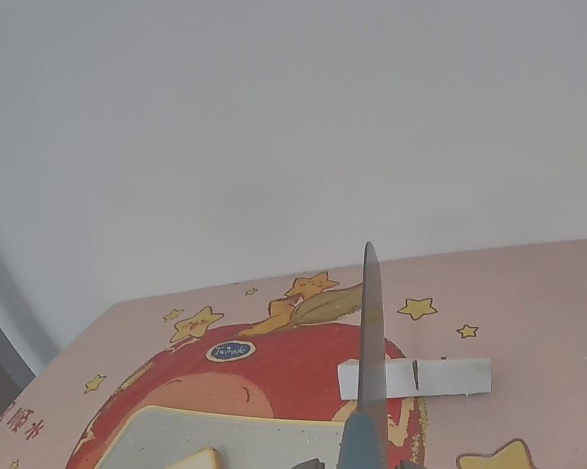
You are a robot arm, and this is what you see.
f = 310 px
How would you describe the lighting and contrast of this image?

The image is dim and hazy, with low contrast.

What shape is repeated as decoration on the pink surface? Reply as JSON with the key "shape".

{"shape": "star"}

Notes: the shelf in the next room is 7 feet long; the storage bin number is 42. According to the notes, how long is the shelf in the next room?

The shelf in the next room is 7 feet long.

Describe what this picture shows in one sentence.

A knife blade points upward in front of a pink cartoon-decorated surface with a grey board and a white block-like object on it, against a plain pale wall.

Judge whether the grey cutting board at x=266, y=446 lies more than 3 inches away from the camera. Answer yes or no.

Yes.

